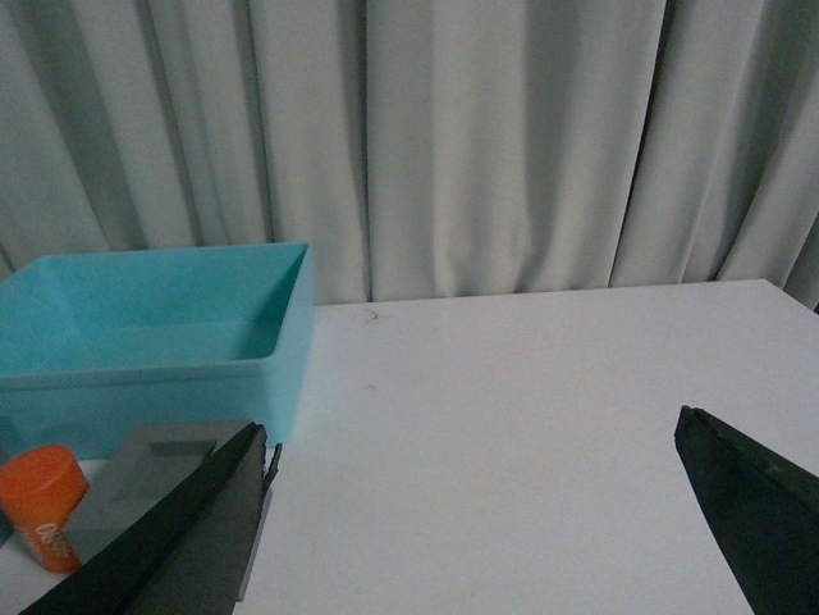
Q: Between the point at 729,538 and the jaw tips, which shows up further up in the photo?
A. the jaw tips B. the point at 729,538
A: A
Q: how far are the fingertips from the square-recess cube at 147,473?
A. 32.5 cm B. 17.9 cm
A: A
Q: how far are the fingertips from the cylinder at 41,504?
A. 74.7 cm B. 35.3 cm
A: B
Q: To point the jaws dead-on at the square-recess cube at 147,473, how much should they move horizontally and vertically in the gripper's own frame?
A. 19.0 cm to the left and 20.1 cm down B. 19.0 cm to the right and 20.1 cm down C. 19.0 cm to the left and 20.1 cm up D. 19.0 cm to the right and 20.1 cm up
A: A
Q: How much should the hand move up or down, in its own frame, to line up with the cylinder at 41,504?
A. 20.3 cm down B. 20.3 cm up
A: A
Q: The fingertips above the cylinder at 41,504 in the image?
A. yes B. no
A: A
